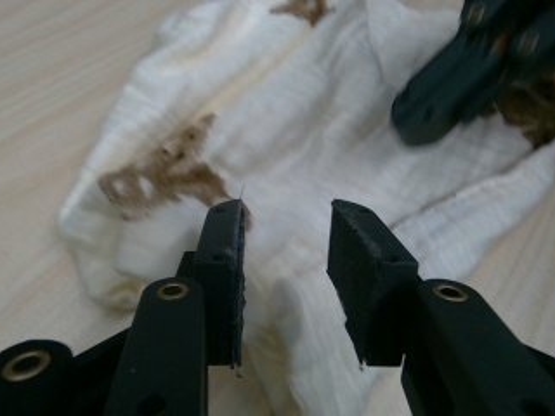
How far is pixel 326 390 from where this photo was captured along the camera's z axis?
113 mm

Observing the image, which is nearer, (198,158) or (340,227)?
(340,227)

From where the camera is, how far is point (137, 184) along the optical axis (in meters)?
0.136

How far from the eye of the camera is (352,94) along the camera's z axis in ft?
0.692

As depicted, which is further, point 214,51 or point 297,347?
point 214,51

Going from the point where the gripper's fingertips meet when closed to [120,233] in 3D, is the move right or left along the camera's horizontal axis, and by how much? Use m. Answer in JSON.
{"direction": "left", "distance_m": 0.060}

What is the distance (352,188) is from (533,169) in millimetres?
101

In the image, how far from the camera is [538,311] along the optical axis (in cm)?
16.0

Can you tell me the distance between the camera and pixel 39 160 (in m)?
0.159

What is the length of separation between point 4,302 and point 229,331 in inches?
4.01

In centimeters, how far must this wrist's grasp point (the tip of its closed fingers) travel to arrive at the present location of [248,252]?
4.2

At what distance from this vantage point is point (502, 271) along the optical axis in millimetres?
167

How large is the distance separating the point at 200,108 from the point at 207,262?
106mm

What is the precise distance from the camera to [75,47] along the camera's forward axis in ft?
0.649

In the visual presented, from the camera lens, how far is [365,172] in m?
0.183

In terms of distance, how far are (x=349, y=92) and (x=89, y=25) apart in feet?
0.504

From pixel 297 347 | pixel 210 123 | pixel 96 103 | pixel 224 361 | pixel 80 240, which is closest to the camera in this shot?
pixel 224 361

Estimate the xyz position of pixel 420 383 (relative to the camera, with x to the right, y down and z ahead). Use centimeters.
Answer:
(2.6, 3.2, 6.9)

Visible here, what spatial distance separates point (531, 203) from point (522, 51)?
0.091 m

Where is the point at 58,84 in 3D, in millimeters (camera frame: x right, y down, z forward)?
(-111, -63, 183)

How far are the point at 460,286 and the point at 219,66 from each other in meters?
0.136

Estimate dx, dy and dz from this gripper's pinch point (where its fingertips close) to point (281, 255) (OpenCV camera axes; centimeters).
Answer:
(-0.1, 1.2, 4.0)

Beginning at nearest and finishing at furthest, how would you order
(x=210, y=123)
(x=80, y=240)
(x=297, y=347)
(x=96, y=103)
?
(x=297, y=347)
(x=80, y=240)
(x=210, y=123)
(x=96, y=103)

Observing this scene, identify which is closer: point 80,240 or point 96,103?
point 80,240

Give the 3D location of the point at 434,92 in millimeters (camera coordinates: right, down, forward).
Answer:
(55, -41, 136)

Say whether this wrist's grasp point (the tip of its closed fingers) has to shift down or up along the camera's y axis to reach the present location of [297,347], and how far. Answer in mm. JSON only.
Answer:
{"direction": "down", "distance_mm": 35}

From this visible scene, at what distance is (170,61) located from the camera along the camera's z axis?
160 millimetres
